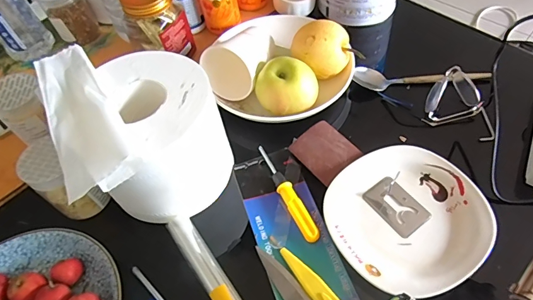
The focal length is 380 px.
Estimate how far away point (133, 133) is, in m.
0.353
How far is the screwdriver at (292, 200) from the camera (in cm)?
43.8
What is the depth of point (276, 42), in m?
0.466
